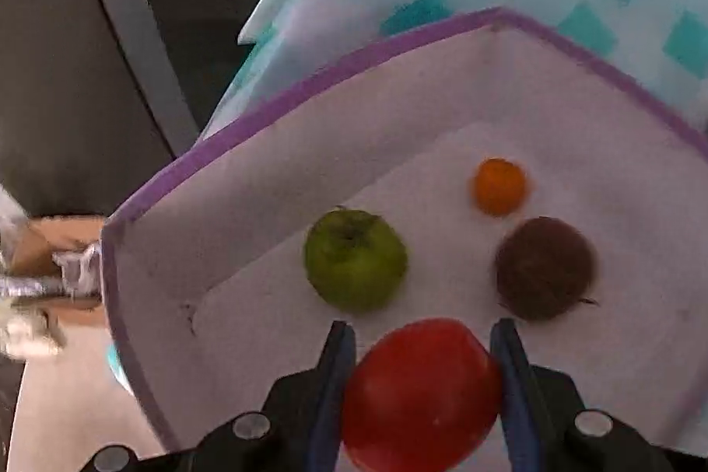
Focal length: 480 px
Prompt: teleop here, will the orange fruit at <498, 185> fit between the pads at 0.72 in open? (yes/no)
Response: no

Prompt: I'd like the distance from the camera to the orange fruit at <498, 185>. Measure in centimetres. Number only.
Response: 34.2

